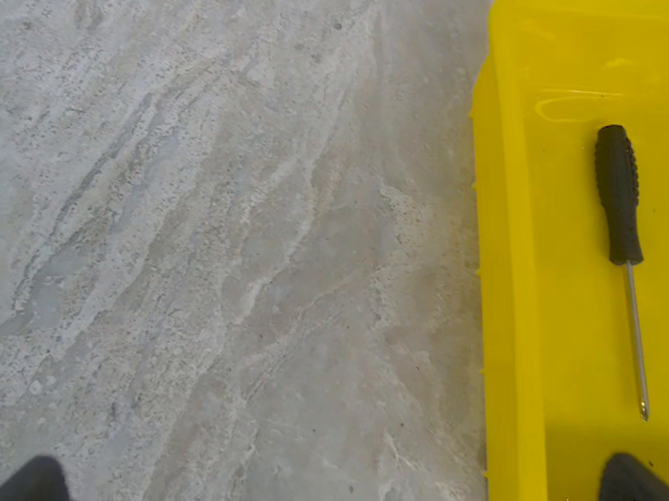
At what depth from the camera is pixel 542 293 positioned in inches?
11.75

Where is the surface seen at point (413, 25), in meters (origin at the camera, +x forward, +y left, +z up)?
(0.341, -0.051, 0.137)

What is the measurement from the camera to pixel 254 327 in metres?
0.296

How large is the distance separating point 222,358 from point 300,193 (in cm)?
9.2

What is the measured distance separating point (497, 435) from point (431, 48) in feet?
0.693

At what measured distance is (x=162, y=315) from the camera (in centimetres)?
29.7

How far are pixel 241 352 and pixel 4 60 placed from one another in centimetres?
22.5

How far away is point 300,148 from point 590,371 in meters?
0.189

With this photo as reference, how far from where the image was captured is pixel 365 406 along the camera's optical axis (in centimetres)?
28.8

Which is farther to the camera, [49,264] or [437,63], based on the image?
[437,63]

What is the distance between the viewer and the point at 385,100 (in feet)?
1.076

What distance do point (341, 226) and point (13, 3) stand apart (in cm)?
25.3

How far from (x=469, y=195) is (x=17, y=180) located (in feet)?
0.845

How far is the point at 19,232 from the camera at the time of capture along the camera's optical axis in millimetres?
305

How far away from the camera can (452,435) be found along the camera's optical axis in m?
0.286

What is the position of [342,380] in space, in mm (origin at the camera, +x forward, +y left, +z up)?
(290, -4, -60)

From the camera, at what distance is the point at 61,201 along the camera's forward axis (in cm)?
30.9

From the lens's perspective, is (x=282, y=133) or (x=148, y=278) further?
(x=282, y=133)

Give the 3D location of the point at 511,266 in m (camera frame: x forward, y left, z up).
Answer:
(0.228, -0.072, -0.005)

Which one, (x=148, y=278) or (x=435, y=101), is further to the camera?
(x=435, y=101)

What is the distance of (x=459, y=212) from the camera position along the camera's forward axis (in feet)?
1.024
